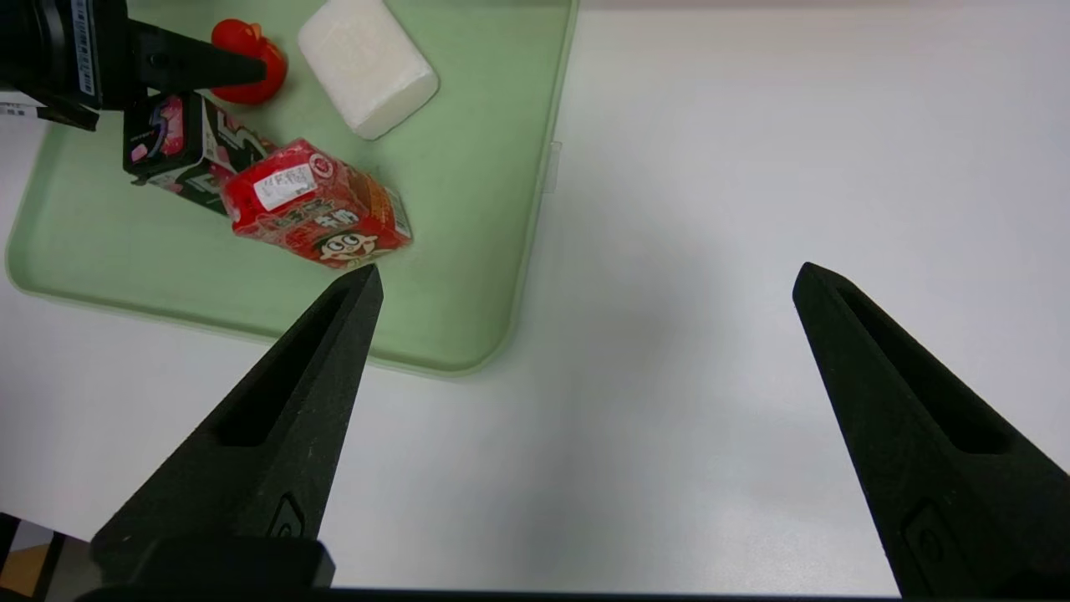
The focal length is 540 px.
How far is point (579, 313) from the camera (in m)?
0.287
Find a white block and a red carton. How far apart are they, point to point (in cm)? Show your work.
White block: pixel (373, 72), depth: about 31.3 cm
Red carton: pixel (306, 206), depth: about 23.9 cm
Gap across the image: about 9.1 cm
Depth gap = 31.3 - 23.9 = 7.4 cm
Straight-line distance = sqrt(gap across the image^2 + depth gap^2) = sqrt(9.1^2 + 7.4^2) = 11.7 cm
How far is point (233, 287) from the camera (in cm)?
34.0
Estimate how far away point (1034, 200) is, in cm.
24.7
